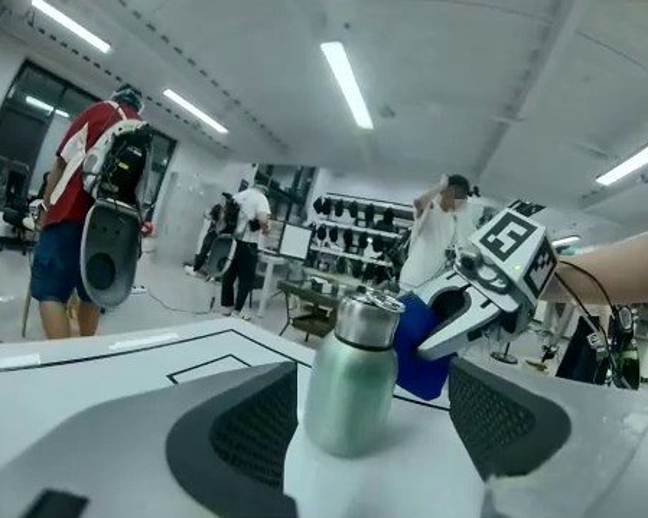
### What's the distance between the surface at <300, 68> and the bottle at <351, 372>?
Approximately 2.97 m

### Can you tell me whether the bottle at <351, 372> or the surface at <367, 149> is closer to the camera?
The bottle at <351, 372>

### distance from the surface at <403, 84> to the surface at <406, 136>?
Approximately 1.01 m

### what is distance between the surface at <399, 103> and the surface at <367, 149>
Approximately 1.17 m

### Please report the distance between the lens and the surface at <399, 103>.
Approximately 2.17 m

